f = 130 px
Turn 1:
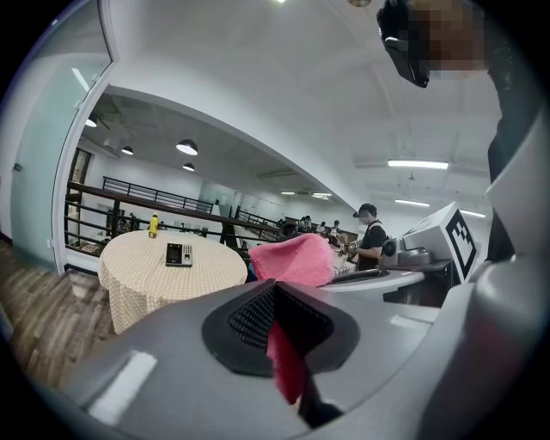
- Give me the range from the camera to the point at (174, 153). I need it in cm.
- 567 centimetres.
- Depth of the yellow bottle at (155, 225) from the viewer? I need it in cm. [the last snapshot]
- 95 centimetres.
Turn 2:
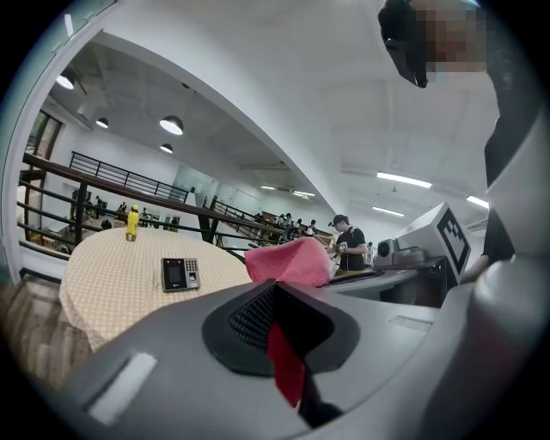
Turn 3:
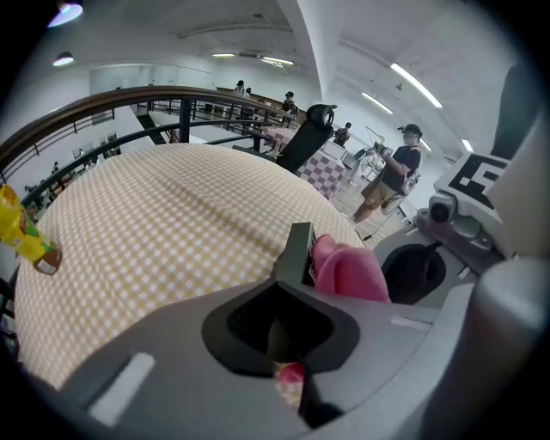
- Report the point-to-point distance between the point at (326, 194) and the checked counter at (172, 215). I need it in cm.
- 152 centimetres.
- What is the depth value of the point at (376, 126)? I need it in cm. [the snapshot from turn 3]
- 443 centimetres.
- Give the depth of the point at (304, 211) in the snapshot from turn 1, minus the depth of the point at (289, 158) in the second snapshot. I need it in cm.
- 593 centimetres.
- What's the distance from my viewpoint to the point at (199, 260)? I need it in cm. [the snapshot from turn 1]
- 88 centimetres.
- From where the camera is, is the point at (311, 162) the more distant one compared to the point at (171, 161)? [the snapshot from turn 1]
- No.
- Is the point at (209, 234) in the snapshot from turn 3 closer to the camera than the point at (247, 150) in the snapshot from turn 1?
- Yes.
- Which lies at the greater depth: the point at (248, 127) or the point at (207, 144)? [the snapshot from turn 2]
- The point at (207, 144).
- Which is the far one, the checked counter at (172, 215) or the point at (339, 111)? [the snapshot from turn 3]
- The point at (339, 111).
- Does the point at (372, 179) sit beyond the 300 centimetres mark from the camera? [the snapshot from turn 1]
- Yes.
